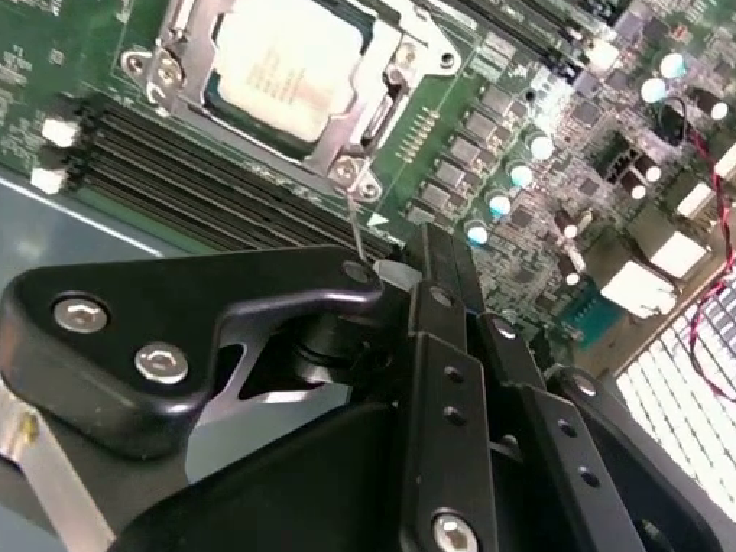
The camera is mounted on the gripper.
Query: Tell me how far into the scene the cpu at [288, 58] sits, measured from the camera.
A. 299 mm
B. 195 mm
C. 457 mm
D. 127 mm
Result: B.
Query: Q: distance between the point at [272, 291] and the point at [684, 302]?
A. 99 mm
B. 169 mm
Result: B.
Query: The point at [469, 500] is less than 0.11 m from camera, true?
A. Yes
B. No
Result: A.
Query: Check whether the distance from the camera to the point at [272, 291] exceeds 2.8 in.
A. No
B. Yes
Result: B.
